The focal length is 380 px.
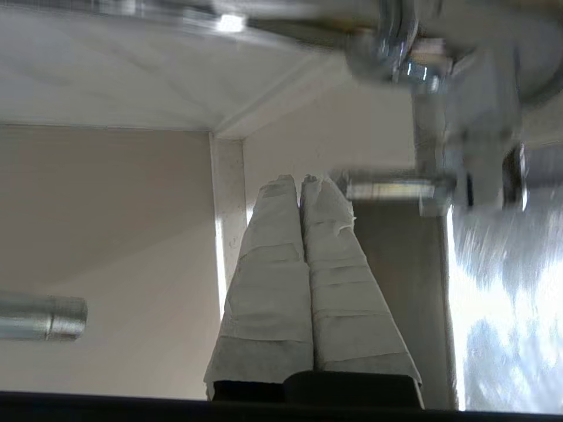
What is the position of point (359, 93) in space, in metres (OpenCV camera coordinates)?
(0.062, -0.094, 0.304)

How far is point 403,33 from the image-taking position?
0.17 m

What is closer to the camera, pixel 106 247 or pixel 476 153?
pixel 476 153

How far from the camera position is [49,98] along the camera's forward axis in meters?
0.36

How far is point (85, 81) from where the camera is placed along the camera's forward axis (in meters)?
0.33

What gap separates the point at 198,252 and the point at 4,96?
297 millimetres

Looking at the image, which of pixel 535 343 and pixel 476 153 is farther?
pixel 535 343

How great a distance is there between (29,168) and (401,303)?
490 mm

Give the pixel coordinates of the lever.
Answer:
(387, 191)

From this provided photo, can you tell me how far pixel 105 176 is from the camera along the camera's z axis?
18.87 inches

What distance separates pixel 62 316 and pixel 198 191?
0.36m

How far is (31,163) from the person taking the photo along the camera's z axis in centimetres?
43.9

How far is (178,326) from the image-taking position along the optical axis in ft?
1.72

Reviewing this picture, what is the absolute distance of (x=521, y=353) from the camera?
43.1 centimetres

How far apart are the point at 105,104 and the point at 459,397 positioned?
56.4 centimetres

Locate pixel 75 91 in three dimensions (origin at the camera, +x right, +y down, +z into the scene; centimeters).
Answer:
(-19.9, -11.5, 35.1)

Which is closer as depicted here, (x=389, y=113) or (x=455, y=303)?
(x=389, y=113)

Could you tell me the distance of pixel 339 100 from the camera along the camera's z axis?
0.32 m
